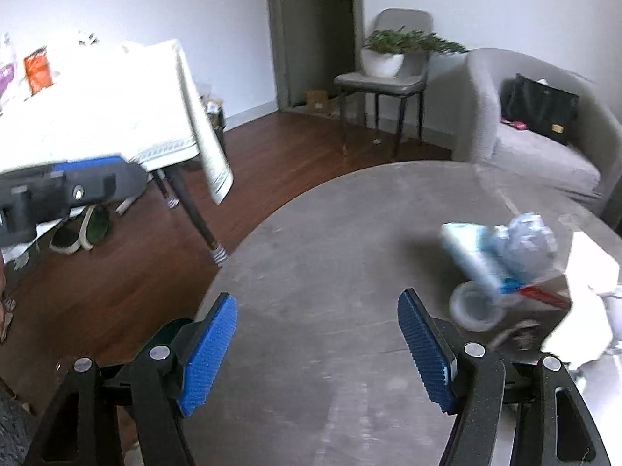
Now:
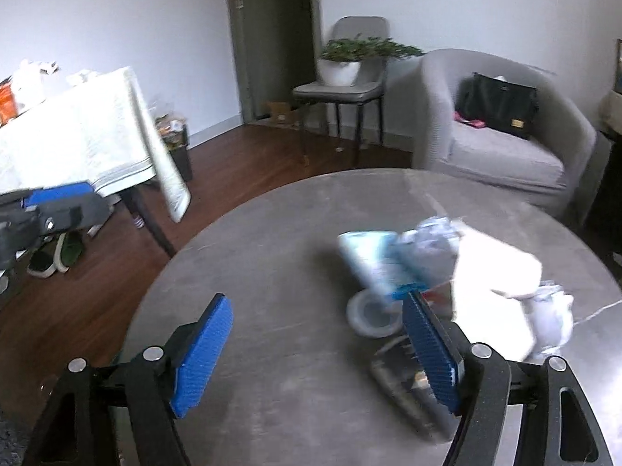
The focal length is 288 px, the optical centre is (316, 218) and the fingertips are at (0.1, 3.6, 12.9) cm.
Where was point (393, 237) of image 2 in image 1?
[486, 231]
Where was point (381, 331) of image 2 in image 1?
[482, 325]
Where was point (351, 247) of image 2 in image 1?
[454, 238]
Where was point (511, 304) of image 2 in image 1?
[597, 300]
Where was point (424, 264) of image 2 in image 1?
[520, 260]
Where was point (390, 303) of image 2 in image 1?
[499, 296]
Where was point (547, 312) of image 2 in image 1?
out of view
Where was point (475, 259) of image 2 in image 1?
[581, 255]
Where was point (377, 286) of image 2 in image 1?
[486, 279]
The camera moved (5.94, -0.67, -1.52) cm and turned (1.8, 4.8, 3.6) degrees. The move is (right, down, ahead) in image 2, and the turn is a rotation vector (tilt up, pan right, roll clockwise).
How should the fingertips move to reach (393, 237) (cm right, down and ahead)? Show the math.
Match in image 1: (486, 231)
Lens distortion: too large to triangulate
Depth by eye ~ 23.5 cm
Right of the camera = (x - centre x) * depth / focal length = (393 - 316) * 23.5 / 288 = 6.3 cm
Down from the camera = (y - centre y) * depth / focal length = (237 - 218) * 23.5 / 288 = 1.6 cm
From the fingertips = (right, down, depth) - fingertips = (6.3, 1.6, 23.5) - (0.1, 3.6, 12.9) = (6.2, -2.0, 10.6) cm
Between the fingers? no
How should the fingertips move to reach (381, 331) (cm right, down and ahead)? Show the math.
Match in image 1: (482, 325)
Lens distortion: too large to triangulate
Depth by eye ~ 18.3 cm
Right of the camera ~ 4.4 cm
Down from the camera ~ 7.8 cm
From the fingertips = (right, down, depth) - fingertips = (4.4, 7.8, 18.3) - (0.1, 3.6, 12.9) = (4.3, 4.2, 5.4) cm
Between the fingers? no
